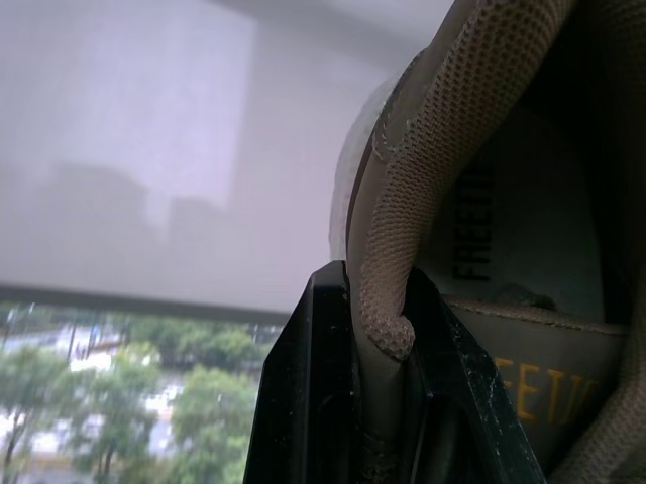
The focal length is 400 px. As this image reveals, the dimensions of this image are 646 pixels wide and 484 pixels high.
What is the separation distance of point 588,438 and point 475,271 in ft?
0.152

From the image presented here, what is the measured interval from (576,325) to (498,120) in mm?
49

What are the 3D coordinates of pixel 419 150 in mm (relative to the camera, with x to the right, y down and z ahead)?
(14, -14, 62)

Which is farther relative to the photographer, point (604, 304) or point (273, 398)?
point (604, 304)

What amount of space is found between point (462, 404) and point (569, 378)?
0.113 feet

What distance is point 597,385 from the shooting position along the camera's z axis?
0.079 metres

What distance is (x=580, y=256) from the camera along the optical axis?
0.359 ft

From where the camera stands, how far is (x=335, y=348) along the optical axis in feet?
0.214

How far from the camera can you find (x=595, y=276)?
10.8 cm

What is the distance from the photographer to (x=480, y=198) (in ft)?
0.355

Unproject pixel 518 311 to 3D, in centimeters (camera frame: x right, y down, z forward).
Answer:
(4.1, 1.5, 8.6)

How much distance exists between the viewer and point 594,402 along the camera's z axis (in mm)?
78

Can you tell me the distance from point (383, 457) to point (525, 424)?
0.117 ft

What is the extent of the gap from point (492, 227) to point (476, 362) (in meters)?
0.054

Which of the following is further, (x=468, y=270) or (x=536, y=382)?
(x=468, y=270)

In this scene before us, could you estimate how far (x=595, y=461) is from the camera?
2.84 inches

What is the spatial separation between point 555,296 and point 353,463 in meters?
0.075

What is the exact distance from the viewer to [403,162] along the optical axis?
0.062m

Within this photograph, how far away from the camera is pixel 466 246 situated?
109mm

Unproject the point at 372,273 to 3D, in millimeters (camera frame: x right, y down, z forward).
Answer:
(8, 5, 66)

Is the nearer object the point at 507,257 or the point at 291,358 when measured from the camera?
the point at 291,358
